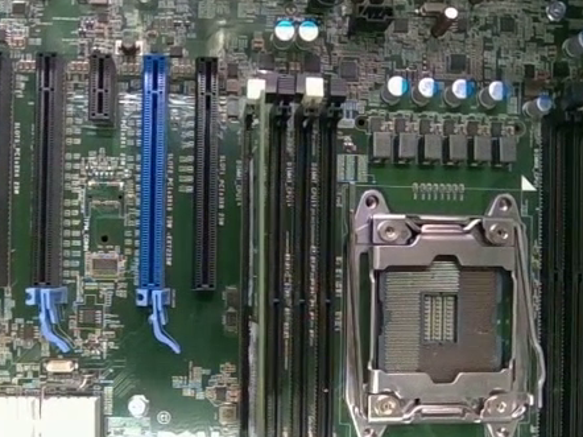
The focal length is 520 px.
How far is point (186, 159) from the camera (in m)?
0.208
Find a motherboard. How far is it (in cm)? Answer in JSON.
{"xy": [310, 211], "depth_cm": 20.9}
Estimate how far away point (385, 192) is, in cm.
21.2
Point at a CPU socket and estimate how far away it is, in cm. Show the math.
Pixel: (442, 347)
Edge pixels: (443, 217), (445, 422)
Size in pixels = √((445 − 443)² + (422 − 217)²) = 205 px
Physical size ≈ 8.2 cm
Depth = focal length × physical size / size in pixels = 520 × 8.2 / 205 = 20.8 cm
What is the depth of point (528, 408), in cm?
21.3
